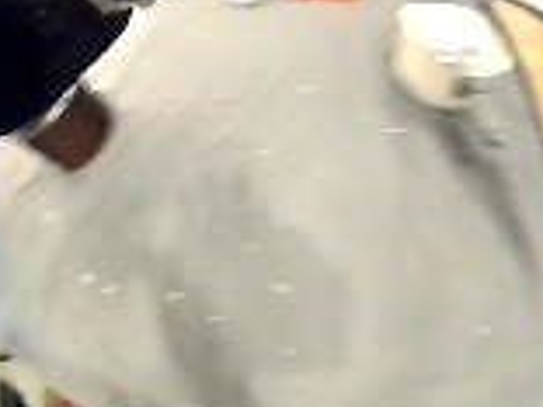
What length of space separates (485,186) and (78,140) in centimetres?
47.3

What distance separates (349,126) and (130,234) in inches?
10.53

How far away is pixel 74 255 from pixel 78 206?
6.1cm

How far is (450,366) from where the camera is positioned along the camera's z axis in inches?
8.25

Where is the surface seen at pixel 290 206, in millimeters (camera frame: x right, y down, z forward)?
(19, 3, 265)

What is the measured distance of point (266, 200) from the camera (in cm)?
26.9

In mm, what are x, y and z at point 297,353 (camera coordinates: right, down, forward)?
(26, 137, 228)

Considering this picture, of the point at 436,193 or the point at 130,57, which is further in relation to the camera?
the point at 130,57

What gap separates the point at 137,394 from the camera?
220 millimetres

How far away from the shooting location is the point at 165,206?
27.5cm

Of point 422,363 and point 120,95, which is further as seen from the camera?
point 120,95

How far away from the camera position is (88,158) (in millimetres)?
295

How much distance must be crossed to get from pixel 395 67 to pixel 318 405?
0.383m

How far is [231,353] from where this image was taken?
231mm

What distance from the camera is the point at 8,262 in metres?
0.262

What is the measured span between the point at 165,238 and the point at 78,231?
0.388ft

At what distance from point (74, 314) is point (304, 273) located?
0.260 metres

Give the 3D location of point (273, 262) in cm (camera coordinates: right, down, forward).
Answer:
(0.2, 5.6, 25.2)

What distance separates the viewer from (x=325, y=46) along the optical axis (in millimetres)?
322

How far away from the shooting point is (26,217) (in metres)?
0.280

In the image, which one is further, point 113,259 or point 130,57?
point 130,57
